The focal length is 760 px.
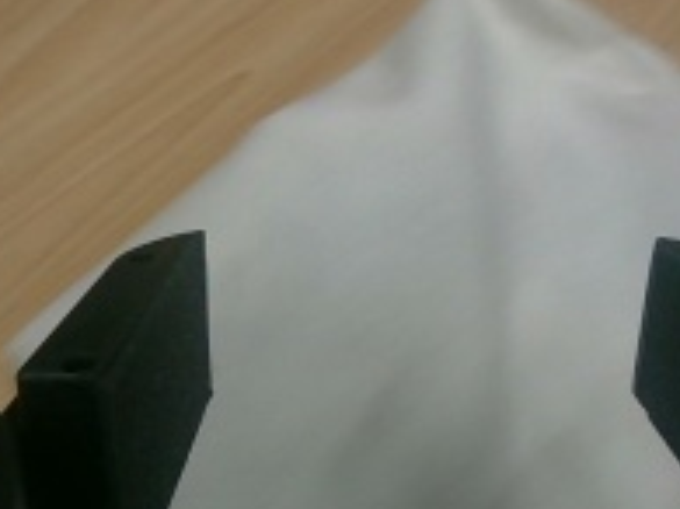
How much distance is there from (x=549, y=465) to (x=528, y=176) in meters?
0.07

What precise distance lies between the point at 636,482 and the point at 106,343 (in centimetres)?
10.2

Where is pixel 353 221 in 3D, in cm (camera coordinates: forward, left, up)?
(18.1, -0.3, 0.8)

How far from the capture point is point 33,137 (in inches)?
8.58

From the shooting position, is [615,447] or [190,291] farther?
[615,447]

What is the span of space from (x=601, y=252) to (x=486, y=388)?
0.131 feet

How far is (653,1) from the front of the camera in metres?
0.21

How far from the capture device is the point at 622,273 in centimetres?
15.8

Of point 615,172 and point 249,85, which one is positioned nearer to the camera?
point 615,172

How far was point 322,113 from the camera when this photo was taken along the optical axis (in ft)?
0.66

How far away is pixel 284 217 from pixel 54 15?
4.90 inches

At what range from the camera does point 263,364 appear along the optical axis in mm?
160

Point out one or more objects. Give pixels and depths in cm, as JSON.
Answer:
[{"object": "cloth", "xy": [486, 137], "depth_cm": 19.1}]

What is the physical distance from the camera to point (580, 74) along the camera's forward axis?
195mm

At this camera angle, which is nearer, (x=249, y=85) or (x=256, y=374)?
(x=256, y=374)

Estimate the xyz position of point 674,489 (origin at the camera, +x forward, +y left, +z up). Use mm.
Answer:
(132, -58, -41)

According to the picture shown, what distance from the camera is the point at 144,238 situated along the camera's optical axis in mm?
193

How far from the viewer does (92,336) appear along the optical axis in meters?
0.07
